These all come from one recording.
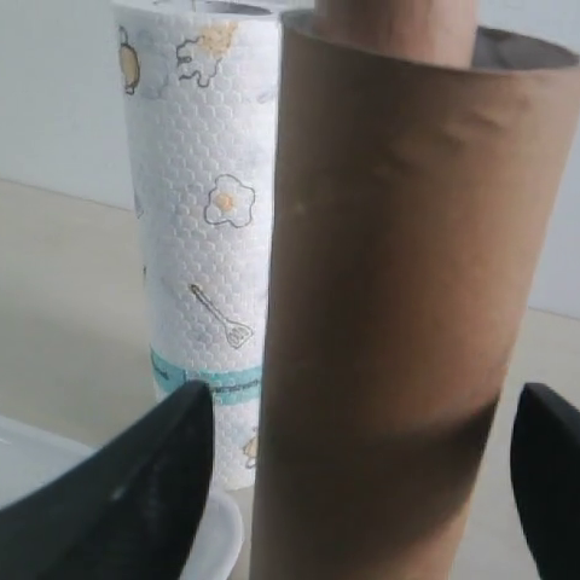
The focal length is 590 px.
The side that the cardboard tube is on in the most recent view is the right.
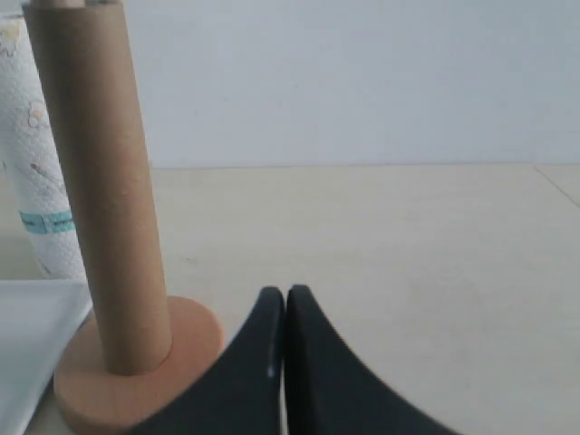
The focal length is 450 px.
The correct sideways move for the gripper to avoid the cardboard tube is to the right.
